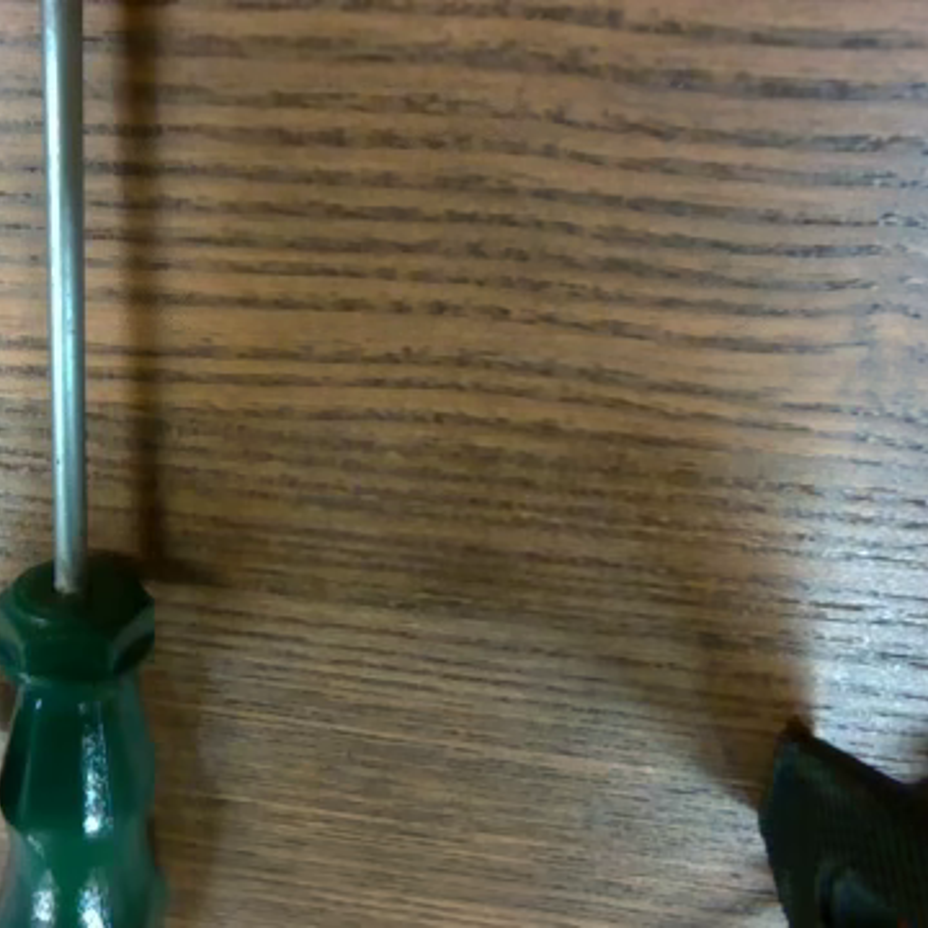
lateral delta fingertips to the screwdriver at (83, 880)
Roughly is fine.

About 0.03 meters left, I think.

